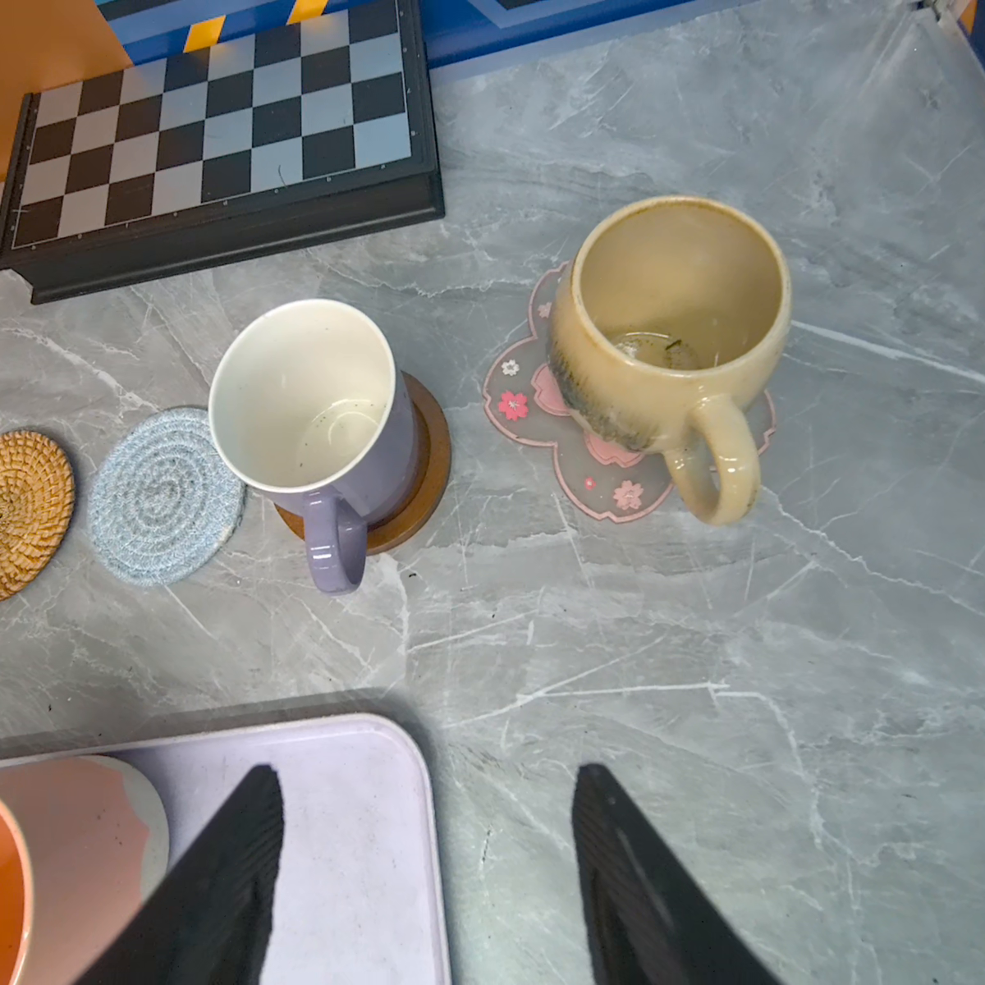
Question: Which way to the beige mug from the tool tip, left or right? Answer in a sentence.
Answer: With respect to the fingers, the beige mug is located on the right.

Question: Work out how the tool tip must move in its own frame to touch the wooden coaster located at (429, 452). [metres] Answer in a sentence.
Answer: Using the gripper's own axes, the move from the fingertips to the wooden coaster located at (429, 452) is 0.005 m to the right, 0.042 m down and 0.224 m forward.

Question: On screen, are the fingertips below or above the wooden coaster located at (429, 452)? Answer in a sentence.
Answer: In the picture, the fingertips are below the wooden coaster located at (429, 452).

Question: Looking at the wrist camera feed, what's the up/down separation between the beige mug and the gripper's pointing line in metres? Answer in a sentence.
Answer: In the gripper frame, the vertical correction needed to align with the beige mug is 0.012 m up.

